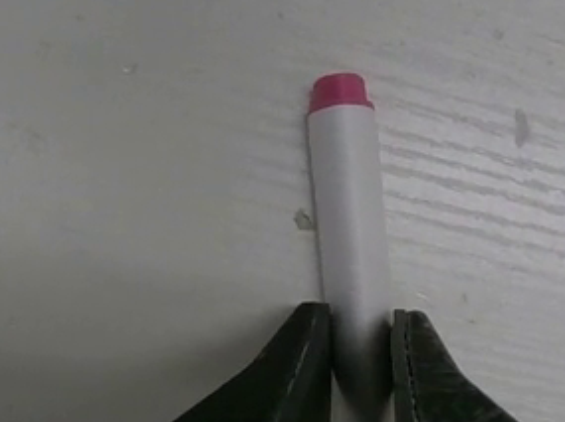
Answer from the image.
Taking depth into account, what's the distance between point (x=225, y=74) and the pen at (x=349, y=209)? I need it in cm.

3.7 cm

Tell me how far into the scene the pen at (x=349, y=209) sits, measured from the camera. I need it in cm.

14.7 cm

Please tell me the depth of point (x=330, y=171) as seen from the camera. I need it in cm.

14.9 cm

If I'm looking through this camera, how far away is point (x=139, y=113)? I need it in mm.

156 mm

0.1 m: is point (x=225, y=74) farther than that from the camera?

yep

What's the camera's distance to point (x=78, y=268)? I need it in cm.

15.4 cm

